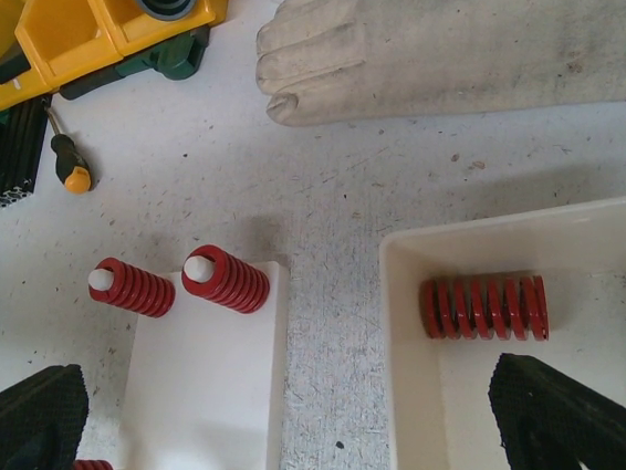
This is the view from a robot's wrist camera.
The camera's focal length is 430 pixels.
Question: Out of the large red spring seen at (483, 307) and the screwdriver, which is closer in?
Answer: Closer: the large red spring

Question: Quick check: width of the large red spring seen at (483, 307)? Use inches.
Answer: Somewhere near 1.1 inches.

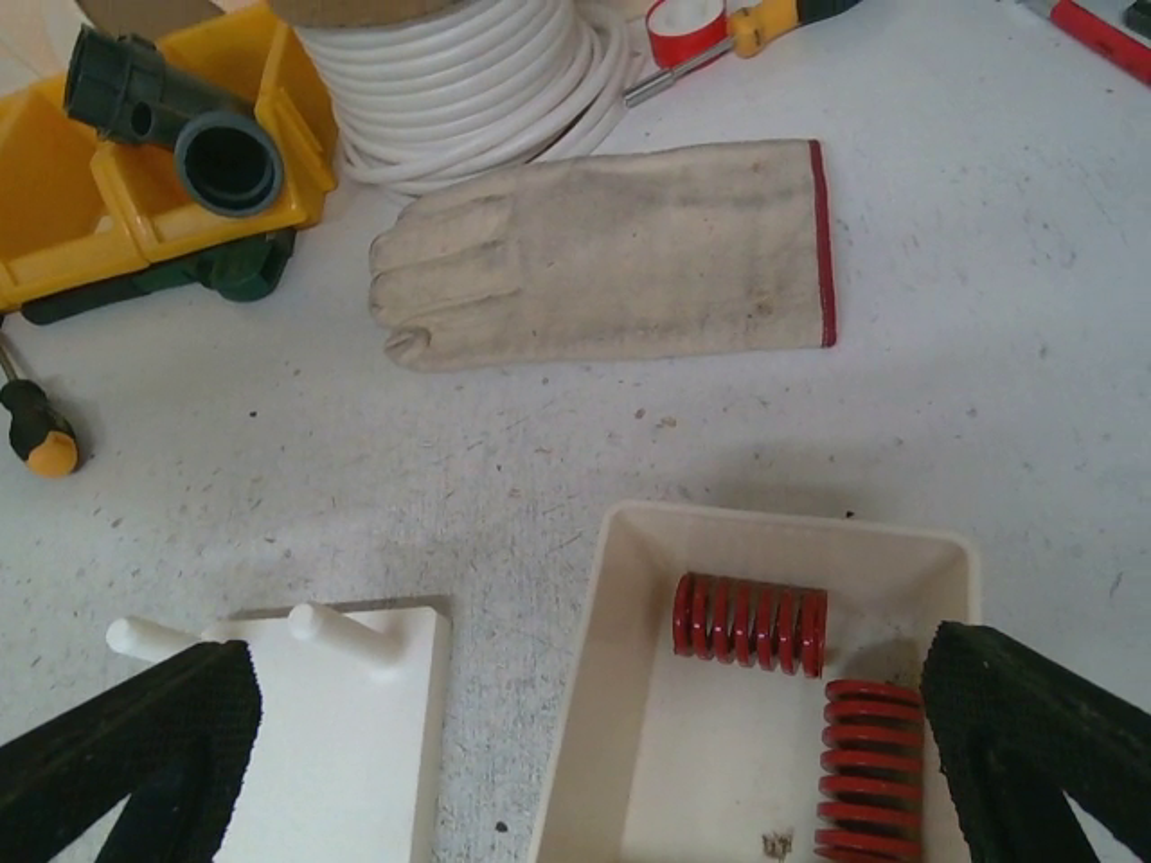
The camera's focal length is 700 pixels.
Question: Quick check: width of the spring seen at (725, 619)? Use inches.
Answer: Somewhere near 1.1 inches.

